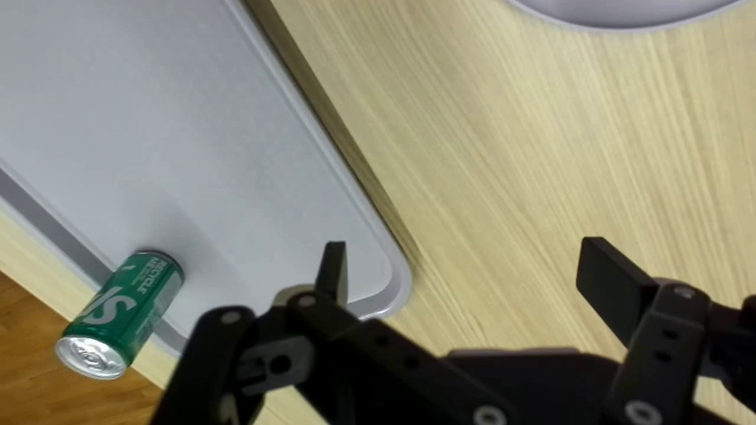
[request] 10cm wide hole, the can pass or not
1. Yes 2. No
[reply] 1.
[request] depth from camera for the can
1. 35.2cm 2. 62.0cm
[reply] 1.
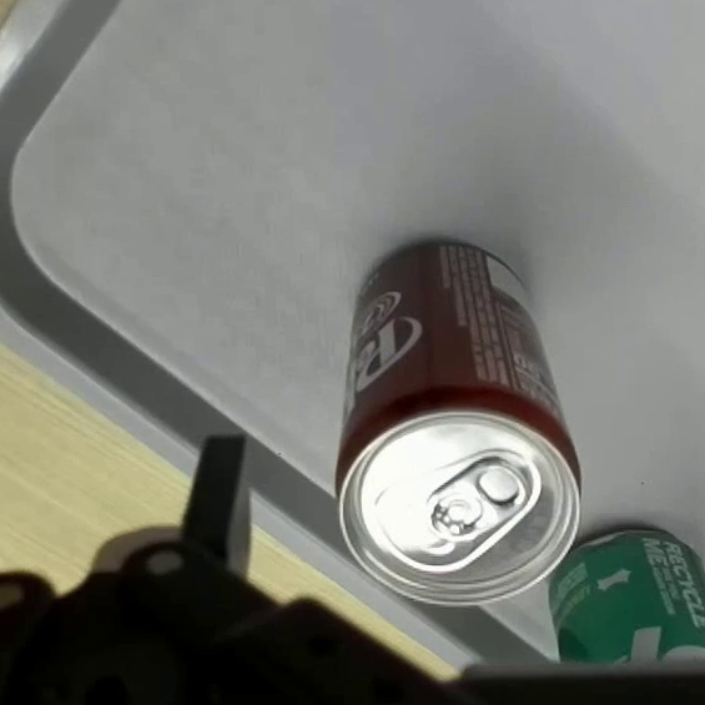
[request] 2cm wide hole, the red can pass or not
1. Yes 2. No
[reply] 2.
[request] depth from camera for the red can
1. 105.7cm 2. 61.3cm 3. 20.6cm 4. 35.6cm
[reply] 3.
